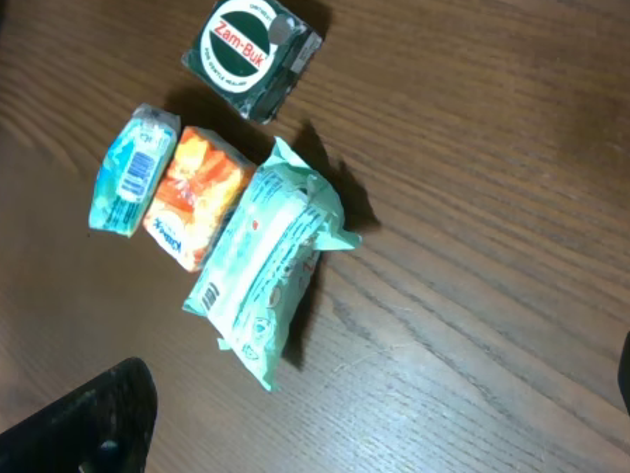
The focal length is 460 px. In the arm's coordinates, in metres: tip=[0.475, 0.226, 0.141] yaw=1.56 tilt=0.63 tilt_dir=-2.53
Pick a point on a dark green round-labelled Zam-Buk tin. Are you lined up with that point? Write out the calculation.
Dark green round-labelled Zam-Buk tin: at (247, 56)
Going straight down, the gripper lands at: (485, 307)
Error right in the image ≈ -0.128 m
Error up in the image ≈ 0.138 m
Image right, in the arm's axes = (cos(yaw), sin(yaw)) = (cos(1.56), sin(1.56)) = (0.011, 1.000)
Image up, in the arm's axes = (-sin(yaw), cos(yaw)) = (-1.000, 0.011)
Move = error right × image right + error up × image up = -0.128 × (0.011, 1.000) + 0.138 × (-1.000, 0.011) = (-0.139, -0.126) m
New position = tip + move = (0.475, 0.226) + (-0.139, -0.126) = (0.336, 0.100) m
Distance to move = √((-0.139)² + (-0.126)²) = 0.188 m
Lined up (within 0.02 m)? 0.188 ≥ 0.02, so no
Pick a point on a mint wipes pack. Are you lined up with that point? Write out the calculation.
Mint wipes pack: at (285, 225)
Going straight down, the gripper lands at: (485, 307)
Error right in the image ≈ -0.096 m
Error up in the image ≈ 0.040 m
Image right, in the arm's axes = (cos(yaw), sin(yaw)) = (cos(1.56), sin(1.56)) = (0.011, 1.000)
Image up, in the arm's axes = (-sin(yaw), cos(yaw)) = (-1.000, 0.011)
Move = error right × image right + error up × image up = -0.096 × (0.011, 1.000) + 0.040 × (-1.000, 0.011) = (-0.041, -0.096) m
New position = tip + move = (0.475, 0.226) + (-0.041, -0.096) = (0.434, 0.130) m
Distance to move = √((-0.041)² + (-0.096)²) = 0.104 m
Lined up (within 0.02 m)? 0.104 ≥ 0.02, so no
